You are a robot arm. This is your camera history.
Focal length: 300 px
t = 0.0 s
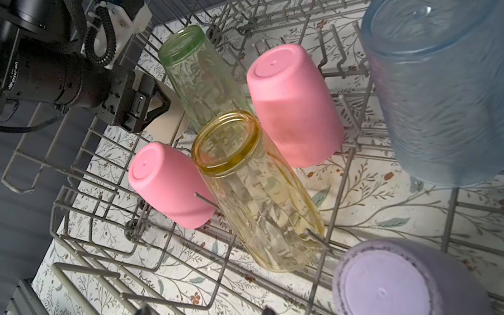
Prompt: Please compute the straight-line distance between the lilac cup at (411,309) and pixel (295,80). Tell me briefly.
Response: Approximately 18.1 cm.

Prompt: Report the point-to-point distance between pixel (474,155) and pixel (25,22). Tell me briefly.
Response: I get 35.3 cm.

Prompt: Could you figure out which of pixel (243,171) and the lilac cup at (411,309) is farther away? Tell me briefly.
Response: Pixel (243,171), I'd say.

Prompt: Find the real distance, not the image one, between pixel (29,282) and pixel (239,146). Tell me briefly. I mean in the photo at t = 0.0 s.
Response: About 77.4 cm.

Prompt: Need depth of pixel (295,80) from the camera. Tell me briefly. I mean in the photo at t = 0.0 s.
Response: Close to 27.9 cm.

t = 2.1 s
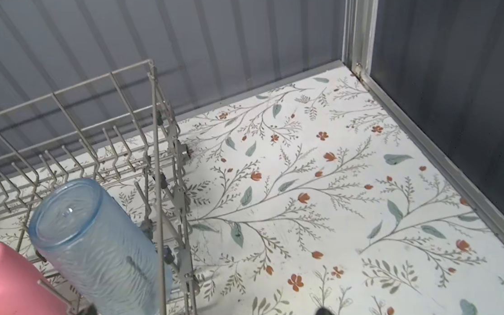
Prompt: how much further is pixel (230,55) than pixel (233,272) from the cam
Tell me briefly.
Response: by 17.7 cm

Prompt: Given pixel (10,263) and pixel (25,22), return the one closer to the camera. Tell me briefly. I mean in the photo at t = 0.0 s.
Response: That would be pixel (25,22).

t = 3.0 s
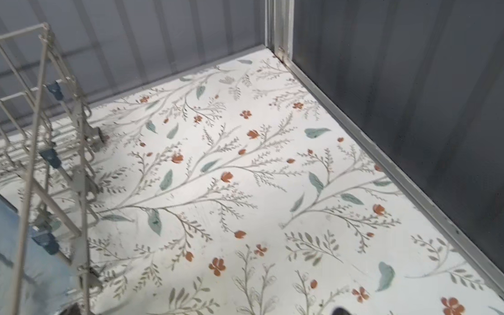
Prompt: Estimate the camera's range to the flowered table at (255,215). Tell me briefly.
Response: The depth is 33.8 cm.

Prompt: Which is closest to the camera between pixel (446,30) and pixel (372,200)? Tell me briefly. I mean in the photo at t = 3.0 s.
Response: Should be pixel (446,30).

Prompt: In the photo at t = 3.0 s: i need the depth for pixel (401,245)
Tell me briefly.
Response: Its depth is about 31.6 cm.

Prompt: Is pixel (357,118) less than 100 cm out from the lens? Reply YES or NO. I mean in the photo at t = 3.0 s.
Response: YES

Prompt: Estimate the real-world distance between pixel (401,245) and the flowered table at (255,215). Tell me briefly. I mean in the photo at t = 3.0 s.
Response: approx 13.9 cm

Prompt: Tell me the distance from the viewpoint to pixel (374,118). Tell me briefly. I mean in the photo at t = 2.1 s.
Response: It's about 48.6 cm away.

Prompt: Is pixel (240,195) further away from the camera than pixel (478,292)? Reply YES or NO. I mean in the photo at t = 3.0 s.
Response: YES

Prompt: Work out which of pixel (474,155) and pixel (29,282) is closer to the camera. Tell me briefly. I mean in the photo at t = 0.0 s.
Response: That's pixel (474,155).

